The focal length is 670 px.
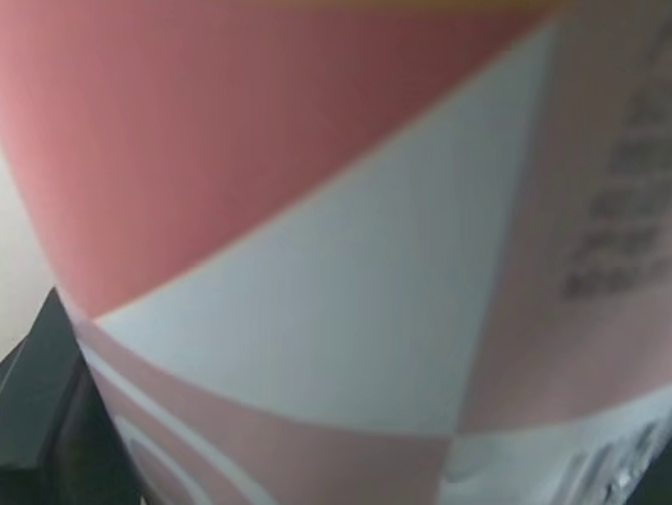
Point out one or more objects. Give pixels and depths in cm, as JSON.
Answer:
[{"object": "tube wall", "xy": [346, 208], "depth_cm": 4.3}]

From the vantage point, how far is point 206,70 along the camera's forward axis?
0.130 feet

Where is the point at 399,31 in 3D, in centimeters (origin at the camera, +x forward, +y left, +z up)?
(3.7, -0.4, 1.2)

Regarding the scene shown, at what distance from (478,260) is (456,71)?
0.013 m

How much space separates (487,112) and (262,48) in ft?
0.045

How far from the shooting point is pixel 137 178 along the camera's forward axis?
4.7cm

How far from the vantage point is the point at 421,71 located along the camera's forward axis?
0.038 m

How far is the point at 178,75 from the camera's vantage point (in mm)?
40

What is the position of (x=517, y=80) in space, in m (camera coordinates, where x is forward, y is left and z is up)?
(0.038, -0.010, 0.010)

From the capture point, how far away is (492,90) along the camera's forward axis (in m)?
0.039

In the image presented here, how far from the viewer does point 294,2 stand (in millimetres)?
37

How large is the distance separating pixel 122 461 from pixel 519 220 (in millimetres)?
49

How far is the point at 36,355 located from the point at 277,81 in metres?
0.040

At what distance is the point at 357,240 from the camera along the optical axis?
4.5 centimetres

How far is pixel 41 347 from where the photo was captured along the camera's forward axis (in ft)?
0.208
